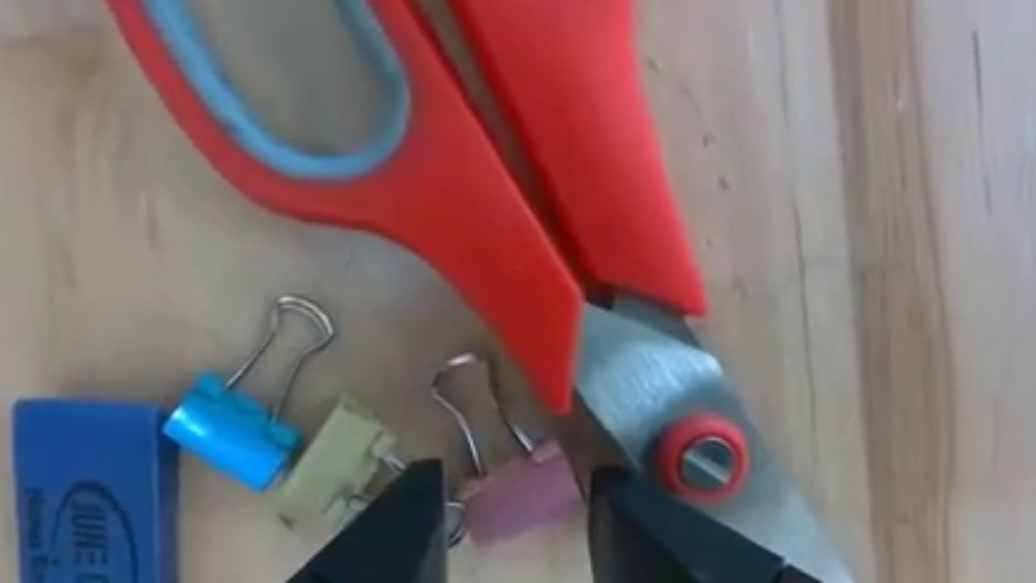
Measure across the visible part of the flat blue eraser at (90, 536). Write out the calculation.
Actual span ≈ 2.0 cm
Opposite edges: (19, 537), (177, 535)
Apparent span = √((177 - 19)² + (537 - 535)²) = 158 px
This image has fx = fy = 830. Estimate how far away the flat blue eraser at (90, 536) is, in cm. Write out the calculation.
Distance from the camera = focal length · actual span / apparent span = 830 · 2.0 / 158 = 10.5 cm
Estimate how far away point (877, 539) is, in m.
0.106
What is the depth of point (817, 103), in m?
0.097
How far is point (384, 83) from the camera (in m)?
0.093
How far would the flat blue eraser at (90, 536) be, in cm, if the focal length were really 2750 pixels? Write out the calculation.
Distance from the camera = focal length · actual span / apparent span = 2750 · 2.0 / 158 = 34.8 cm
